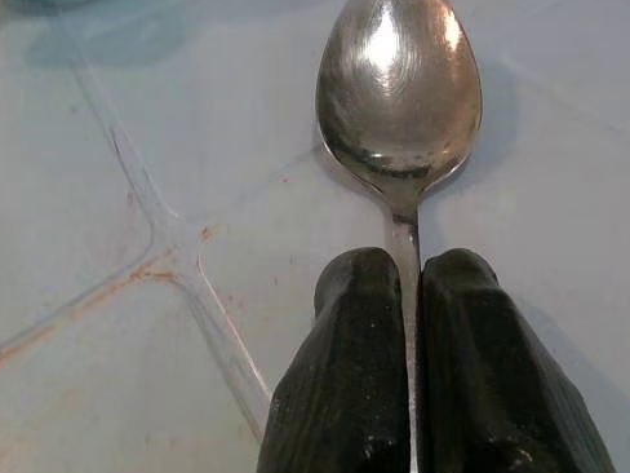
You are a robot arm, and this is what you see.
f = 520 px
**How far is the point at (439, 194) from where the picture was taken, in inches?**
From where the picture was taken, the point at (439, 194) is about 4.9in away.

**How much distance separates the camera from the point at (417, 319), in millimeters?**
The point at (417, 319) sits 103mm from the camera.

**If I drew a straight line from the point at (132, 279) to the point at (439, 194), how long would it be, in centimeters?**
The segment joining the point at (132, 279) and the point at (439, 194) has a length of 7.3cm.

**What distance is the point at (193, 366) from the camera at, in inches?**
The point at (193, 366) sits 4.0in from the camera.

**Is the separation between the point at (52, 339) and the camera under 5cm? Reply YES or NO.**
NO

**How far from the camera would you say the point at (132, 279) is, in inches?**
The point at (132, 279) sits 4.6in from the camera.

